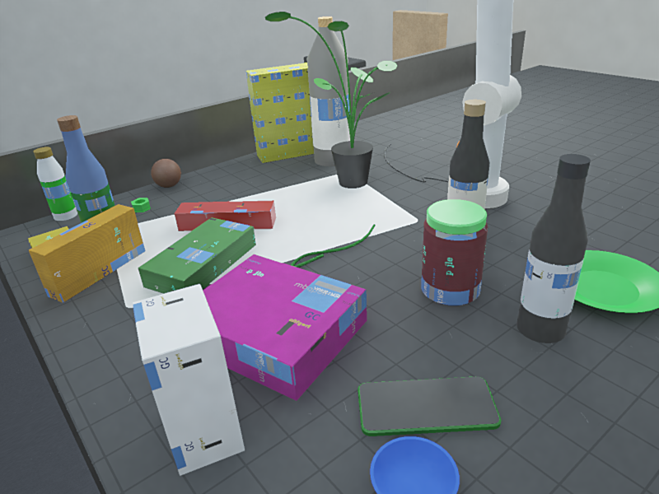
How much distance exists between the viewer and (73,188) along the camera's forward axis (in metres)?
0.826

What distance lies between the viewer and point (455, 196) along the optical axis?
0.803 metres

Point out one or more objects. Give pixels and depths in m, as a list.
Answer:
- box [198, 256]: 0.789 m

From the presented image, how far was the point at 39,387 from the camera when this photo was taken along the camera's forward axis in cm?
192.0

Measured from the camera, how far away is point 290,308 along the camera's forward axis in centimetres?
63.8

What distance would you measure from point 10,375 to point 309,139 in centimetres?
160.3

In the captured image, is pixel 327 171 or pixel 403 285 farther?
pixel 327 171

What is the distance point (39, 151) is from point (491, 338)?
33.74 inches

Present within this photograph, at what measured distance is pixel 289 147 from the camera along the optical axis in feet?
4.021

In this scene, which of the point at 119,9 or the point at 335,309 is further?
the point at 119,9

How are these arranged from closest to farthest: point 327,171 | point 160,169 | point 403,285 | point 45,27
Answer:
point 403,285
point 160,169
point 327,171
point 45,27

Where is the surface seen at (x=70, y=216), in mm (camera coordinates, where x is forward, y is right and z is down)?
(1016, -516, -62)

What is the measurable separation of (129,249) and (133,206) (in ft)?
0.630

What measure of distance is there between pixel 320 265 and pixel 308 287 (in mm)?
146

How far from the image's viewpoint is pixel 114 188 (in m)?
1.186

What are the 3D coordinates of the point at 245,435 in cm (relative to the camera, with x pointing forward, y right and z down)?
(53.9, -8.8, 20.0)

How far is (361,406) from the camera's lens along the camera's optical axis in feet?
1.821

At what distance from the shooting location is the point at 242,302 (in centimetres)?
65.4
